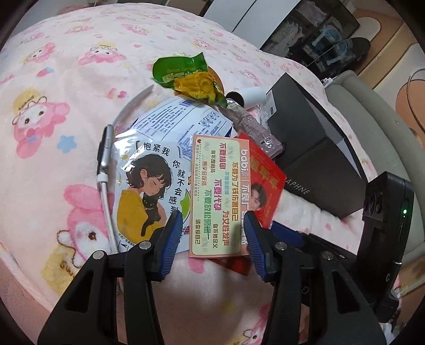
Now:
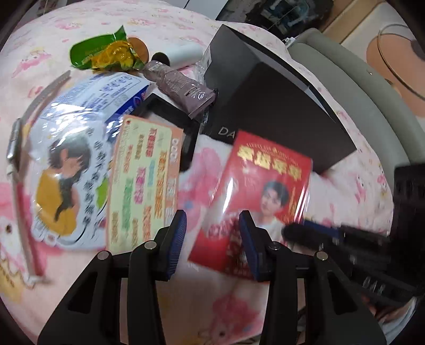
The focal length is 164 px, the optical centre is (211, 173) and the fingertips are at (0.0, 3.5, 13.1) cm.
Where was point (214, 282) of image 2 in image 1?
[263, 290]
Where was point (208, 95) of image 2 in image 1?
[278, 147]
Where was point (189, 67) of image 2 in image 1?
[254, 109]
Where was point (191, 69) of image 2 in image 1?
[255, 111]
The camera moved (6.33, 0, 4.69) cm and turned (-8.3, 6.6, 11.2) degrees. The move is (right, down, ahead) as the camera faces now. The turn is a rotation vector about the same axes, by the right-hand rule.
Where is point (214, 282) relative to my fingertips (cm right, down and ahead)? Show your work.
Match in image 1: (263, 290)
Lens distortion: too large to triangulate
Depth by eye ≈ 11.1 cm
Right of the camera ≈ 0.2 cm
Down from the camera ≈ 8.9 cm
Offset = (right, down, depth) − fingertips = (0.2, 8.9, 11.1) − (0.0, 3.5, 13.1) = (0.2, 5.4, -2.0) cm
Would closing now pinch that exact spot? no
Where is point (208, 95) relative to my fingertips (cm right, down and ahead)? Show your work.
Match in image 1: (278, 147)
Lens distortion: too large to triangulate
Depth by eye ≈ 15.9 cm
Right of the camera ≈ -0.3 cm
Down from the camera ≈ -8.1 cm
Offset = (right, down, depth) − fingertips = (-0.3, -8.1, 15.9) − (0.0, 3.5, 13.1) = (-0.3, -11.6, 2.8) cm
Would closing now pinch that exact spot? no
